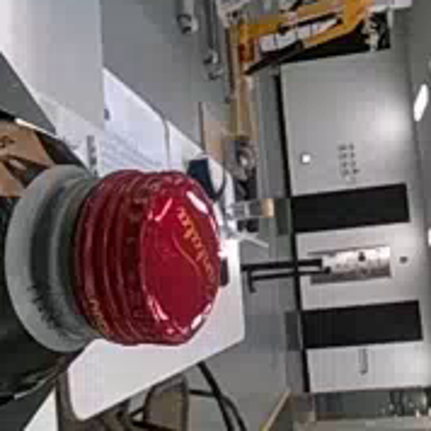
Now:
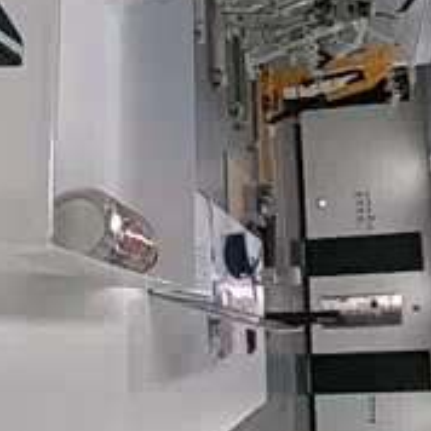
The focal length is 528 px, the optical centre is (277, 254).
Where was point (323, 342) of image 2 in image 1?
[312, 298]
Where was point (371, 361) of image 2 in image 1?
[361, 314]
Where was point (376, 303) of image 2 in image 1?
[364, 257]
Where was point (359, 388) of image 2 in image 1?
[350, 341]
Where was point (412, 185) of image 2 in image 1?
[396, 136]
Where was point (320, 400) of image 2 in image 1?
[312, 355]
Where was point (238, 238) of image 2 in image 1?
[201, 163]
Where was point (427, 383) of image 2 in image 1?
[417, 333]
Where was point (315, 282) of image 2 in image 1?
[302, 238]
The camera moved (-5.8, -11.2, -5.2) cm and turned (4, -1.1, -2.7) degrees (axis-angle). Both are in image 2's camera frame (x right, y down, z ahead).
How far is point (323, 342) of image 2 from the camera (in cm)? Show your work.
Same point in image 1: (312, 298)
Lens distortion: small
With the camera's turn undone = (312, 298) rotated by (-4, 1.1, 2.7) degrees = (320, 337)
Shift in y = 337 - 342 = -5 px, too small to triangulate
Estimated depth: about 1032.5 cm
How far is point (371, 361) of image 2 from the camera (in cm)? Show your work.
Same point in image 1: (361, 314)
Lens distortion: small
With the camera's turn undone = (361, 314) rotated by (-4, 1.1, 2.7) degrees = (369, 356)
Shift in y = 356 - 361 = -5 px, too small to triangulate
Estimated depth: about 1011.7 cm
